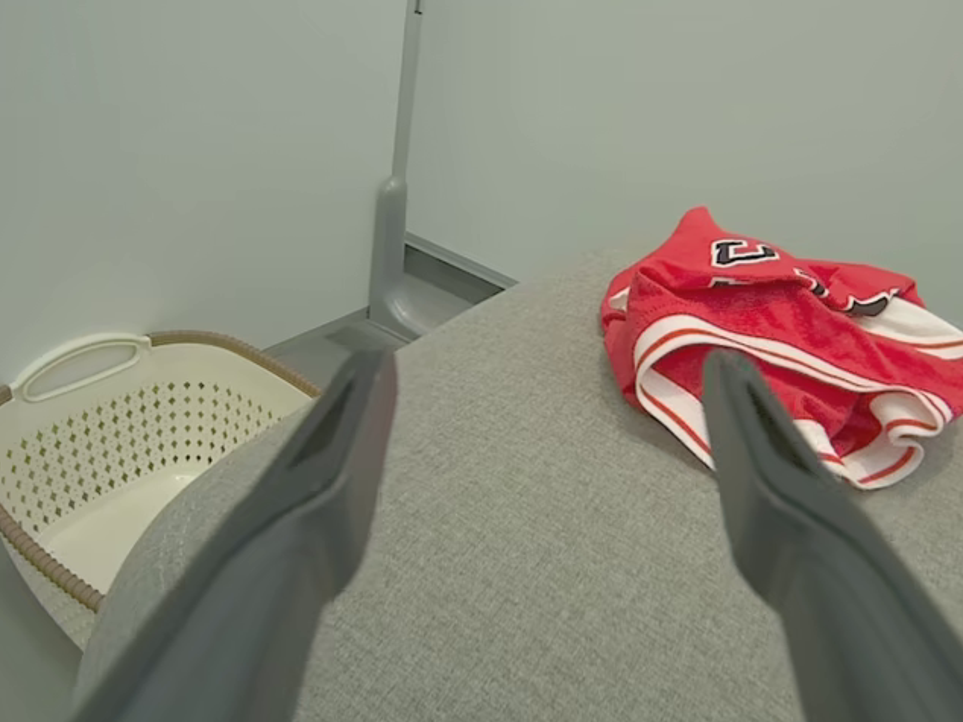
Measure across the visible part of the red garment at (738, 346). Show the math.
Physical span ~ 15.4 cm
Edge pixels: (604, 301), (951, 419)
Span in pixels = sqrt((951 - 604)**2 + (419 - 301)**2) = 367 px
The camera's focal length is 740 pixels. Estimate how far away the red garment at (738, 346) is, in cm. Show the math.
Distance from the camera = focal length * physical span / span in pixels = 740 * 15.4 / 367 = 31.1 cm
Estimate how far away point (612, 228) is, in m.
0.98
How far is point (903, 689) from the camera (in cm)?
6.1
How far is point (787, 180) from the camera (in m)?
0.84
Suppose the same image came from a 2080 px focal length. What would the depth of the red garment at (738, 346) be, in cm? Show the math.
Distance from the camera = focal length * physical span / span in pixels = 2080 * 15.4 / 367 = 87.3 cm
